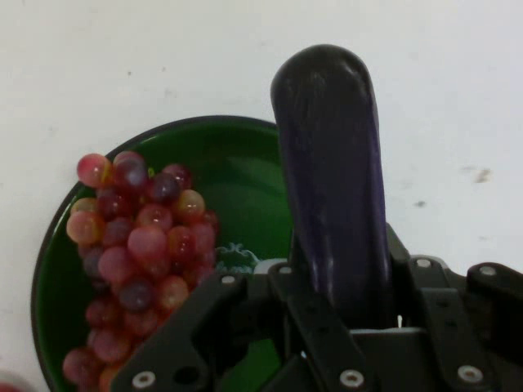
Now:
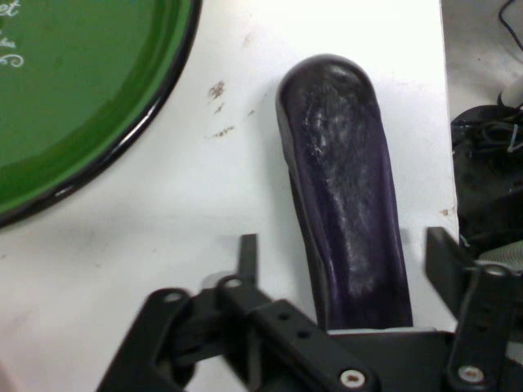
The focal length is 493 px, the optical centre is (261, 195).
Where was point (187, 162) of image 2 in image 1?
out of view
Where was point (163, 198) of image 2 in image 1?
out of view
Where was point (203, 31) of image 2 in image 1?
hidden
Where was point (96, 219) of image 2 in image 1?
out of view
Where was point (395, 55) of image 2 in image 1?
out of view
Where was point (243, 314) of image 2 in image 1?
on the gripper
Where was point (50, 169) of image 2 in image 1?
out of view
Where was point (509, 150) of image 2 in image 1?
out of view
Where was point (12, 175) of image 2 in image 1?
out of view
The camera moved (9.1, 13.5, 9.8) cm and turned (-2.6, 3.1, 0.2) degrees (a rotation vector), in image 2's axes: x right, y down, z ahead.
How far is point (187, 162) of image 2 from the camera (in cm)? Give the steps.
Same point in image 1: out of view, so can't triangulate
Depth ≈ 22.1 cm
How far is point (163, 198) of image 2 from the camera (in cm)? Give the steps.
Same point in image 1: out of view, so can't triangulate
Depth ≈ 21.7 cm
